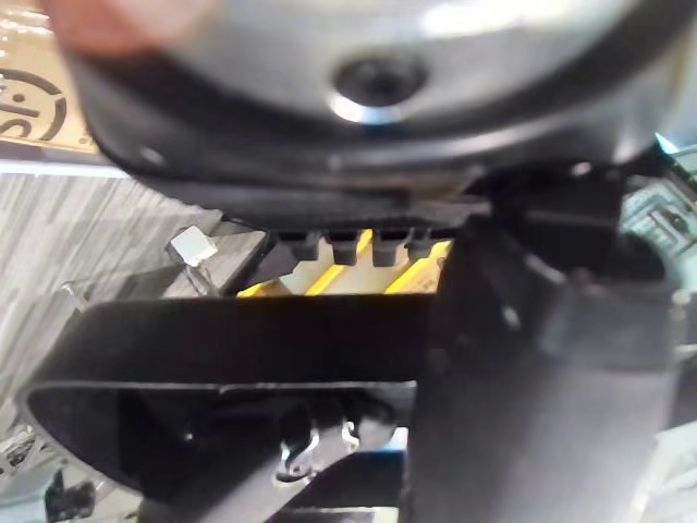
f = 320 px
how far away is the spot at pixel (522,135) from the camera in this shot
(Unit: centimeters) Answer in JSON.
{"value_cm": 4.8}

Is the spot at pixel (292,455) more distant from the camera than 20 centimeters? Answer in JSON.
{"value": false}

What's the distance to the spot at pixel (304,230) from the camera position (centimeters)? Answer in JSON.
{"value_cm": 8.5}

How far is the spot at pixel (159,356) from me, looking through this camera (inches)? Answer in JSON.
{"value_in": 3.6}

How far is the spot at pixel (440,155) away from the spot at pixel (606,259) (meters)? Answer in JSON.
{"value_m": 0.027}

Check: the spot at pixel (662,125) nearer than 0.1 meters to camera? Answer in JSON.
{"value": true}

